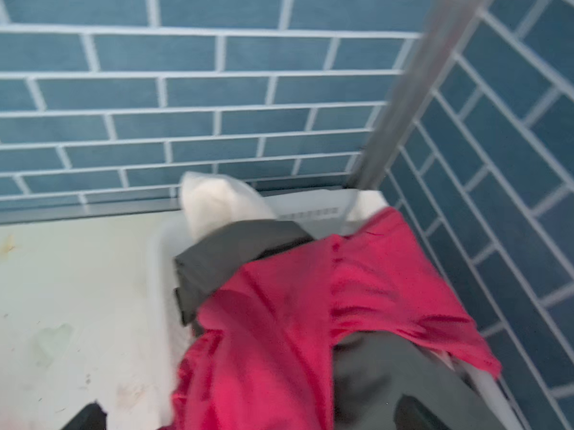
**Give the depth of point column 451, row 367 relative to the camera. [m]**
~0.259 metres

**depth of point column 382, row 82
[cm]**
~44.1 centimetres

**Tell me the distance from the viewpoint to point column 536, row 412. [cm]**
~33.3 centimetres

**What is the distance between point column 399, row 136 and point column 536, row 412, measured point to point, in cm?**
~33.7 centimetres

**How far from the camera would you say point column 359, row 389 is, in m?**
~0.254 metres

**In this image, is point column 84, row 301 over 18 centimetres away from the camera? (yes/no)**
Yes

